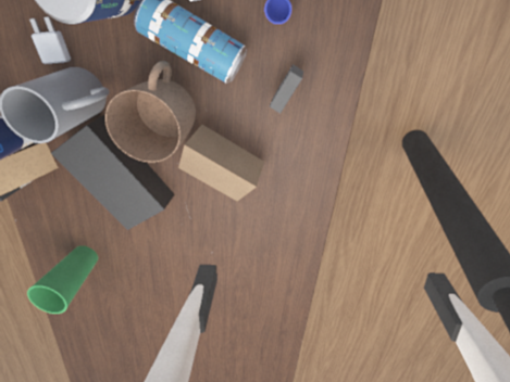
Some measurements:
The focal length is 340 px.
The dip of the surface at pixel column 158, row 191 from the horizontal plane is 90°.
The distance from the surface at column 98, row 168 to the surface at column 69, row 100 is 0.12 meters.
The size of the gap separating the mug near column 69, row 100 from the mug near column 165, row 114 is 0.02 meters.
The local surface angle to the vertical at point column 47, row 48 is 90°.
